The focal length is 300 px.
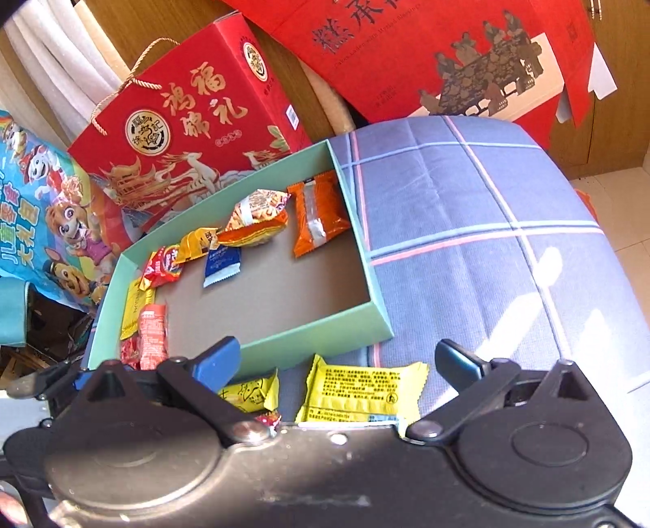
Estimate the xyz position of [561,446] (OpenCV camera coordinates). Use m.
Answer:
(0.045, 0.036, 0.040)

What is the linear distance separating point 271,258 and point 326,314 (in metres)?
0.106

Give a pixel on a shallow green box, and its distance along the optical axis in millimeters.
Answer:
(320, 343), 221 millimeters

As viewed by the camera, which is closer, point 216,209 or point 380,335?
point 380,335

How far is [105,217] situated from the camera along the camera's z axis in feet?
1.488

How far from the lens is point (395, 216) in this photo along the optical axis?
30.9 centimetres

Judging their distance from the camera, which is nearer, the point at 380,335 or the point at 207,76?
the point at 380,335

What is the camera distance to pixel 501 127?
0.387 metres

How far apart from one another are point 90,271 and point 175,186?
0.310 metres

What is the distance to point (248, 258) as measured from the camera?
0.352m

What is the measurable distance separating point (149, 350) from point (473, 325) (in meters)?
0.345

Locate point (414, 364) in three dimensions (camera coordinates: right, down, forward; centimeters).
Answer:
(5.6, 6.9, 20.4)

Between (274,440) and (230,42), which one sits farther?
(230,42)

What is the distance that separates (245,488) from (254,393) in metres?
0.206

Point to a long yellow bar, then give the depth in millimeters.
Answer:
(252, 392), 230 millimeters

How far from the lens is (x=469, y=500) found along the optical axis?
0.116ft

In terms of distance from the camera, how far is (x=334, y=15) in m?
0.298

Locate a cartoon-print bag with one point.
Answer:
[44, 219]

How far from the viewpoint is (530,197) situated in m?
0.279

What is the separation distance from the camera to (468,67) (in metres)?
0.359

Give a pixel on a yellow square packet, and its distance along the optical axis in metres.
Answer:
(361, 392), 0.199 metres

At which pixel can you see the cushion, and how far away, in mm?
[487, 252], 247 mm
